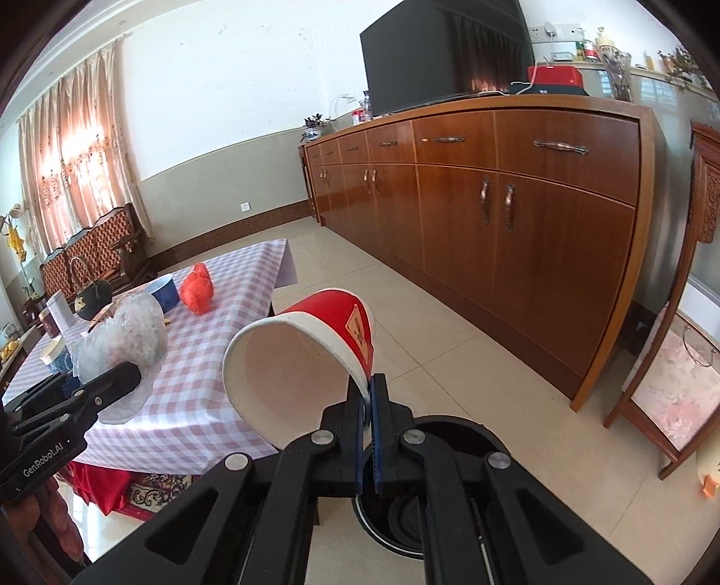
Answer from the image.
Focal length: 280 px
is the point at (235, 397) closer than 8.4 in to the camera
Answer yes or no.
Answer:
yes
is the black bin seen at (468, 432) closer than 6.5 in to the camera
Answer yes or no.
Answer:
no
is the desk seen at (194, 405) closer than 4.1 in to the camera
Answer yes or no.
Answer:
no
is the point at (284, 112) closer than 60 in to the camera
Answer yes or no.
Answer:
no
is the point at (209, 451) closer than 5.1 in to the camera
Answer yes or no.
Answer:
no
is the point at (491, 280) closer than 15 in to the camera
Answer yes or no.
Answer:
no
